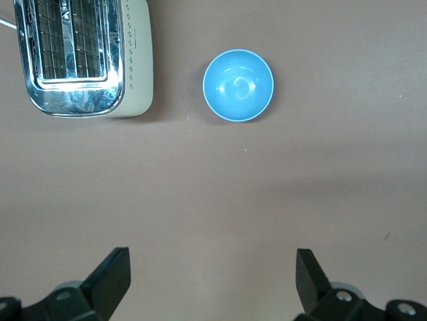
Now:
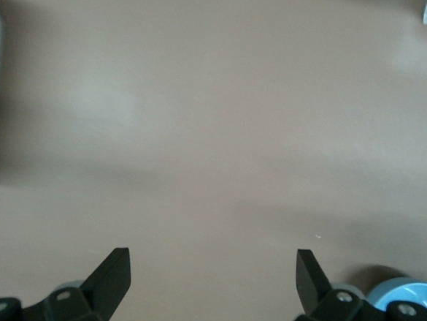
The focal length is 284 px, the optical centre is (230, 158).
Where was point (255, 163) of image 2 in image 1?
[341, 58]
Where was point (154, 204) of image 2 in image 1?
[277, 105]
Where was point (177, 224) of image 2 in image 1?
[296, 115]
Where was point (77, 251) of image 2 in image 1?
[231, 152]
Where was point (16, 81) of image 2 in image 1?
[162, 44]
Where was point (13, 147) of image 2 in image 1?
[170, 91]
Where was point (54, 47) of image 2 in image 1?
[182, 13]
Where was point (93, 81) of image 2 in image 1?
[215, 29]
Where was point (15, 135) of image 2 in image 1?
[170, 82]
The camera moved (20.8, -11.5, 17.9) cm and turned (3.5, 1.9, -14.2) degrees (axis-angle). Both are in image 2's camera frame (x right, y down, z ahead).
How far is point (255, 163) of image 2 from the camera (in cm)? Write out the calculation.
Same point in image 1: (341, 58)
Lens distortion: small
Without the rotation = (341, 58) rotated by (-3.5, -1.9, 14.2) degrees = (347, 106)
Parallax in x = 347 − 255 = 92 px
Pixels from centre = 347 − 230 = 117 px
Depth = (focal length × move right − pixels from centre × move ahead) / parallax = (284 × 20.8 − 117 × 17.9) / 92 = (5907.2 − 2094.3) / 92 = 3812.9 / 92 = 41.4 cm
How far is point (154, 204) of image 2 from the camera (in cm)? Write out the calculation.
Same point in image 1: (277, 105)
Lens distortion: small
Without the rotation = (277, 105) rotated by (-3.5, -1.9, 14.2) degrees = (276, 135)
Parallax in x = 276 − 154 = 122 px
Pixels from centre = 276 − 230 = 46 px
Depth = (focal length × move right − pixels from centre × move ahead) / parallax = (284 × 20.8 − 46 × 17.9) / 122 = (5907.2 − 823.4) / 122 = 5083.8 / 122 = 41.7 cm
